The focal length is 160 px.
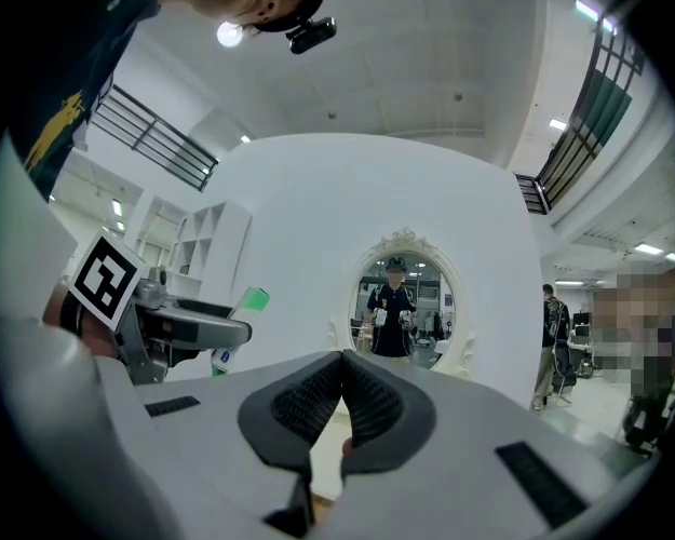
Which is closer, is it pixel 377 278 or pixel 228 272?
pixel 377 278

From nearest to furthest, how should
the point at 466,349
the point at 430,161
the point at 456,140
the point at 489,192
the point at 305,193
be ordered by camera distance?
the point at 466,349, the point at 489,192, the point at 430,161, the point at 305,193, the point at 456,140

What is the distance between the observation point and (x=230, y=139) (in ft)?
11.972

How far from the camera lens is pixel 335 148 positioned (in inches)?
43.44

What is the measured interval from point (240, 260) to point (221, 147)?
4.856 m

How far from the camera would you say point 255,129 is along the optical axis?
3816 millimetres

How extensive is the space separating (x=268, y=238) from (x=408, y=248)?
95.6cm

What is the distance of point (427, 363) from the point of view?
0.598 m

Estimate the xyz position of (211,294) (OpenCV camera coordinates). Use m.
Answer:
(-0.946, 0.180, 1.053)

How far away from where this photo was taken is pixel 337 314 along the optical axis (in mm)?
796

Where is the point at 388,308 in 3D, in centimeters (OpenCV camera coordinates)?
(23.6, 18.0, 73.0)

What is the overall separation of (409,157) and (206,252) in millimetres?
1676

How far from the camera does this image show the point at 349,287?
805mm

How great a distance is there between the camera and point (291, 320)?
90.5 centimetres

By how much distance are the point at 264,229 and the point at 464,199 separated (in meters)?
1.330

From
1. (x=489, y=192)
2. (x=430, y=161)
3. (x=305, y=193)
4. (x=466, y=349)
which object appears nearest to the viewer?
(x=466, y=349)

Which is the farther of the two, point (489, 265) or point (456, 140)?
point (456, 140)

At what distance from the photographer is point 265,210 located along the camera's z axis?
1259mm

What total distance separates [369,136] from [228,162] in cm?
251.4

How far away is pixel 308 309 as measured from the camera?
87.4 centimetres

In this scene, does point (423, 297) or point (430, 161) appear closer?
point (423, 297)

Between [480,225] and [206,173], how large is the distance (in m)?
4.478

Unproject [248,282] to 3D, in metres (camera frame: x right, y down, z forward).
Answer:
(-0.658, 0.092, 1.135)
